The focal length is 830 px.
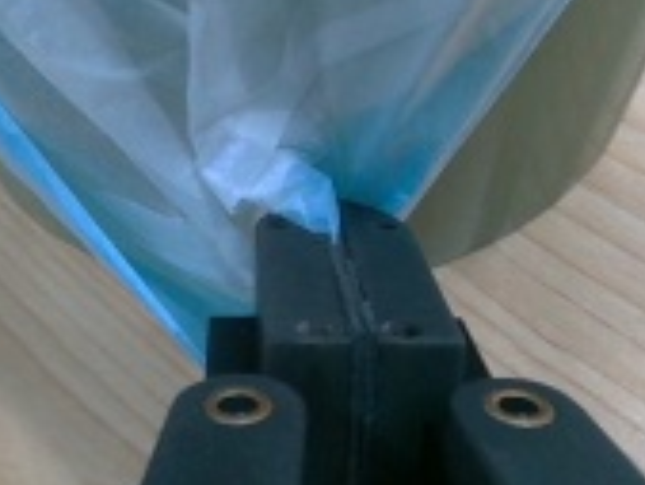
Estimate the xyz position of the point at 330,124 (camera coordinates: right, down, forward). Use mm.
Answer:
(1, -15, 104)

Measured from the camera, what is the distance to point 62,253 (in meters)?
0.168

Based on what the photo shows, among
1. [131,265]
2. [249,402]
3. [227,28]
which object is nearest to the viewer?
[249,402]

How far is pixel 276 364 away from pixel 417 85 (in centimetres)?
4.0

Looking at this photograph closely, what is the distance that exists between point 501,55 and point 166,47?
0.040 metres

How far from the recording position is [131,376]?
0.494ft

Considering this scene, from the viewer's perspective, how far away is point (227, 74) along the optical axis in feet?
0.323

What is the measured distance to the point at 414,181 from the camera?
11.7cm

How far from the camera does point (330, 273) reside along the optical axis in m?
0.093

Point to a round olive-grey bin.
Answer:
[593,55]

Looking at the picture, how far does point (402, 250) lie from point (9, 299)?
9.8 centimetres

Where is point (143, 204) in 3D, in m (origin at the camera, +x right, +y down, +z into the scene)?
(-0.027, -0.006, 0.125)

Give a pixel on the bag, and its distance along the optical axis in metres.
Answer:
(269, 169), 0.110 metres

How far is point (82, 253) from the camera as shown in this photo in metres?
0.168

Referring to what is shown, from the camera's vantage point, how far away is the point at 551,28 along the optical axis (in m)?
0.104

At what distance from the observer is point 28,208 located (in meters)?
0.173

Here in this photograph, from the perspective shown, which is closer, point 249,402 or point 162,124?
point 249,402

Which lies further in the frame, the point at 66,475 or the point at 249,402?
the point at 66,475

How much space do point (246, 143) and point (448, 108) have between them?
0.086 feet
